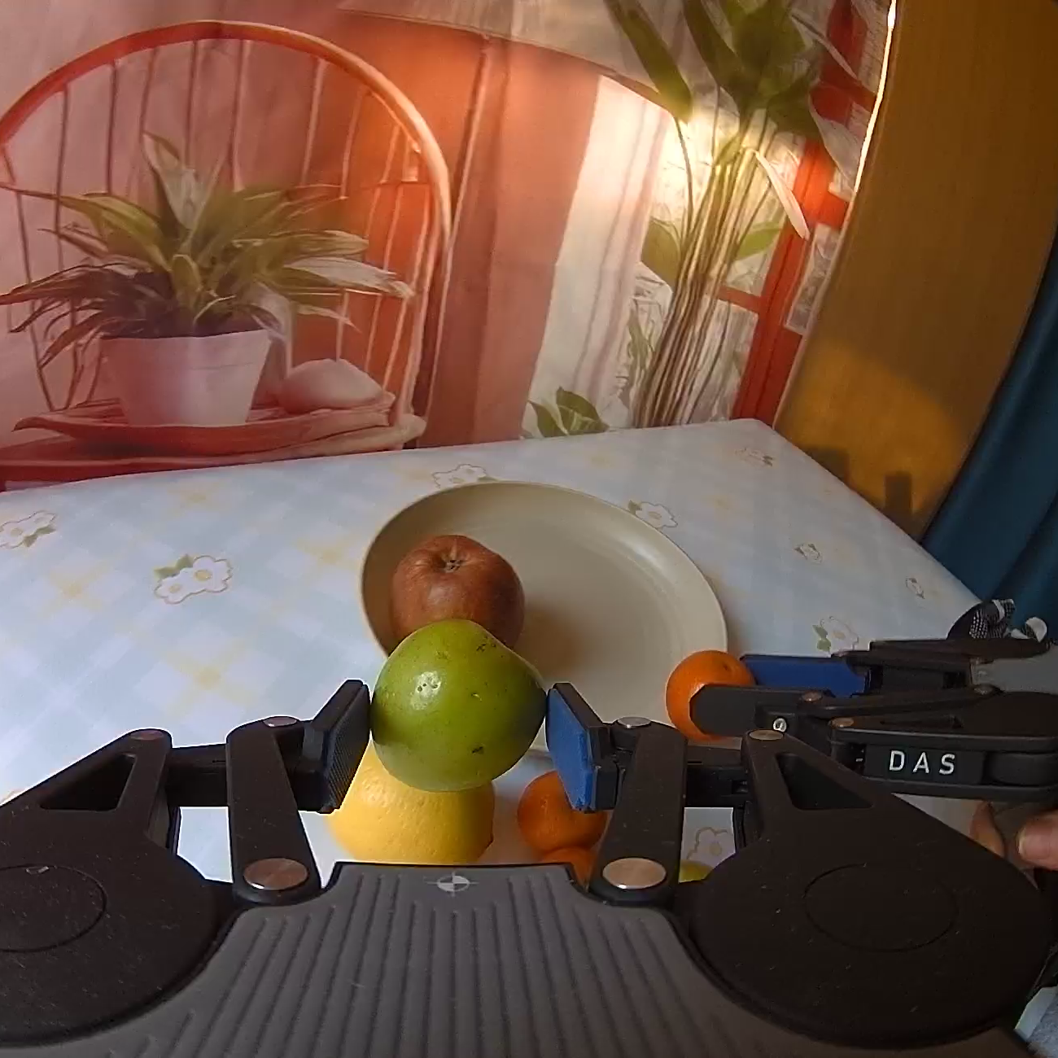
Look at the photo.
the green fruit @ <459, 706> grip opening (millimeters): 41
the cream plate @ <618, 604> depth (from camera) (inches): 13.5
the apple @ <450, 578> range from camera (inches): 10.3
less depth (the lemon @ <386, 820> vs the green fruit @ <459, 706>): green fruit
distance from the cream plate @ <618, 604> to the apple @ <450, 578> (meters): 0.127
